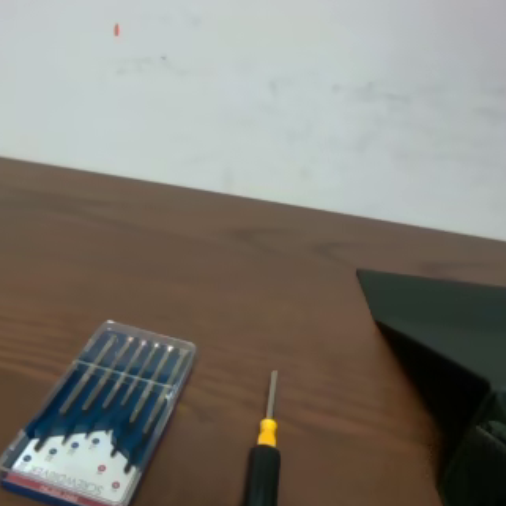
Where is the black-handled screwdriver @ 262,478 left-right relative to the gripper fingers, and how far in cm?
right: 2.2 centimeters
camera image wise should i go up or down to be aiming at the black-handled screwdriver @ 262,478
down
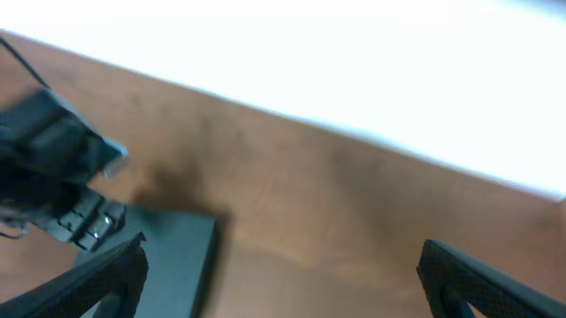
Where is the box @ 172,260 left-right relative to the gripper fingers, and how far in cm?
left: 17.7 centimeters
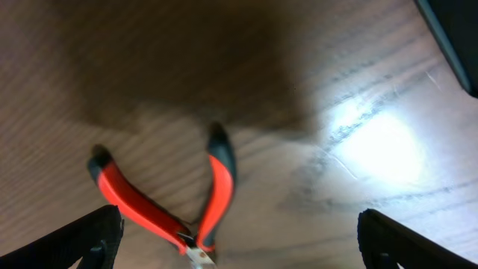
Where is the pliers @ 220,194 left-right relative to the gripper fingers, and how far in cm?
left: 1.0 centimeters
